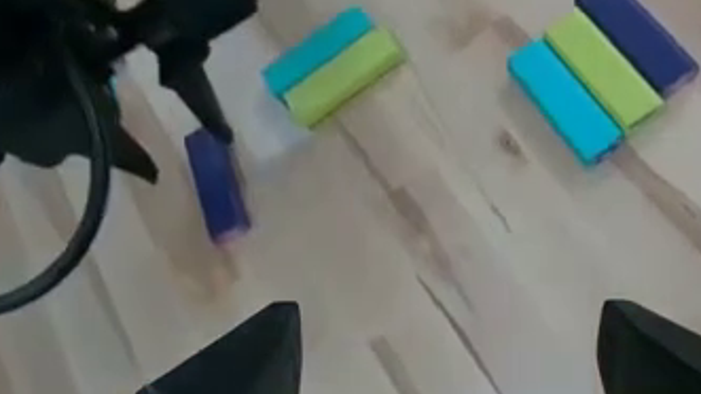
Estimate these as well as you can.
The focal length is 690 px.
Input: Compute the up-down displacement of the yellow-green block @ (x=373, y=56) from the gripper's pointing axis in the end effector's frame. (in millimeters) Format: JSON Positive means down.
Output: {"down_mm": -3}
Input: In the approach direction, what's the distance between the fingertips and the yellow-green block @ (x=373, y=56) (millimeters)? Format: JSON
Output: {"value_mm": 326}
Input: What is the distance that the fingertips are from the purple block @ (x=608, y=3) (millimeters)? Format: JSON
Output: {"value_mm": 312}
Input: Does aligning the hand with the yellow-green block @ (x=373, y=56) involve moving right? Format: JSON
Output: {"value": false}
